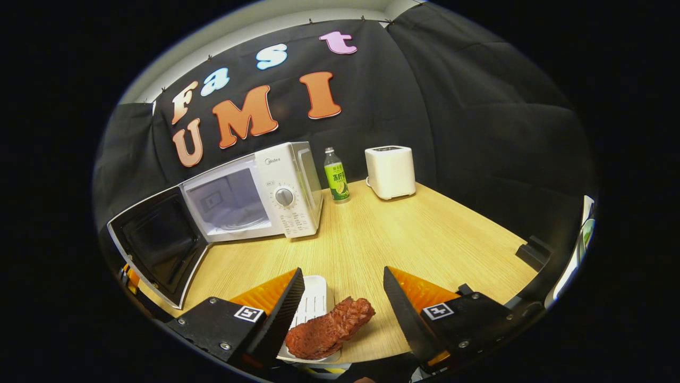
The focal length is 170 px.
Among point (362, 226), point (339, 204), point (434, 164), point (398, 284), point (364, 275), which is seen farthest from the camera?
point (434, 164)

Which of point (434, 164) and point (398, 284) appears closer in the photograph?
point (398, 284)

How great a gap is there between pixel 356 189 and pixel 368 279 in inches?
19.09

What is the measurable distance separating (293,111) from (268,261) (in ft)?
2.311

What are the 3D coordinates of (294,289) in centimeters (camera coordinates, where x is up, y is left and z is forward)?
(-8.4, 3.8, 11.2)

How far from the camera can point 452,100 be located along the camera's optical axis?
520 mm

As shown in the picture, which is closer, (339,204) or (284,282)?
(284,282)

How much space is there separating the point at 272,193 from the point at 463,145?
0.774m

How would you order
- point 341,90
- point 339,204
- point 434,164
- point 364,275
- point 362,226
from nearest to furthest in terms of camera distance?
point 364,275, point 362,226, point 339,204, point 341,90, point 434,164

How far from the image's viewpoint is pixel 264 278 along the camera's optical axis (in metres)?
0.270

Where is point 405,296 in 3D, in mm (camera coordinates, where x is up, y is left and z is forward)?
(-76, -43, 88)

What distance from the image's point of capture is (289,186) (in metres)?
0.334

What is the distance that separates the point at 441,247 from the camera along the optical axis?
0.240 m

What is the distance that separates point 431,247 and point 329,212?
335mm

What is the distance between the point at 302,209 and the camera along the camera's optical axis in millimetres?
356

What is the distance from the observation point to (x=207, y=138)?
2.126 ft

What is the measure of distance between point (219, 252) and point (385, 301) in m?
0.484

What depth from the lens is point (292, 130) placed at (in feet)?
2.319

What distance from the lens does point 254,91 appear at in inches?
23.60

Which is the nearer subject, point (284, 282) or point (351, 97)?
point (284, 282)

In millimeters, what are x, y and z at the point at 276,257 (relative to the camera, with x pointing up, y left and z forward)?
(-155, 146, 339)

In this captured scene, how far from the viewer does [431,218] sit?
33.4 centimetres

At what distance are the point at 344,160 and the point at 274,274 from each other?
639mm
